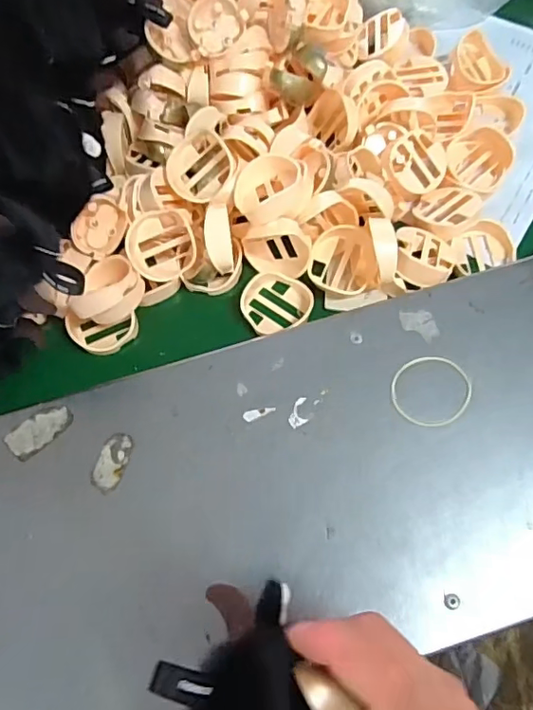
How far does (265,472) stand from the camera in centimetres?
37.0

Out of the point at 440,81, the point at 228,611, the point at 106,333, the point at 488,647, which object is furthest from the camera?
the point at 488,647

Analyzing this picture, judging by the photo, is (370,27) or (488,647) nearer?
(370,27)

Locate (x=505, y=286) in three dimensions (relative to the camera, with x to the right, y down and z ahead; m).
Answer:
(0.187, -0.053, 0.425)

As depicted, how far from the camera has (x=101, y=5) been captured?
43.3 centimetres

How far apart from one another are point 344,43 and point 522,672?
71.4 cm

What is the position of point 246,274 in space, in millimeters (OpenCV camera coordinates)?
(-18, -70, 469)

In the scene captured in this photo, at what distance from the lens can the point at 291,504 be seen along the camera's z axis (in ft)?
1.17

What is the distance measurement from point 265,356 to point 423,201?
0.21m

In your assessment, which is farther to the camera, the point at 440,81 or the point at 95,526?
the point at 440,81

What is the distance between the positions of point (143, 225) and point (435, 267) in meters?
0.24

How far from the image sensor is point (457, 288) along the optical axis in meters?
0.43

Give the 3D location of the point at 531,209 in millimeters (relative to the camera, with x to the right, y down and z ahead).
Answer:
(240, -132, 496)

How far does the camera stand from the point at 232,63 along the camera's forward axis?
1.570ft

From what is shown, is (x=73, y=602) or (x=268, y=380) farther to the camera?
(x=268, y=380)

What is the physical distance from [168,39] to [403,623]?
0.50 meters

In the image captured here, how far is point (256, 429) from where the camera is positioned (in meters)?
0.38

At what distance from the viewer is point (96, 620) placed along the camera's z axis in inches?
13.22

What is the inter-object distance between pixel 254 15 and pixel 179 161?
0.17 m

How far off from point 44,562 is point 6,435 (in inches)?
3.82

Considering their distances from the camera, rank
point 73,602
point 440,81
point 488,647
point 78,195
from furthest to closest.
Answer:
point 488,647 → point 440,81 → point 78,195 → point 73,602

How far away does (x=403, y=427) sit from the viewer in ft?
1.26

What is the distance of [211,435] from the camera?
38.3 centimetres
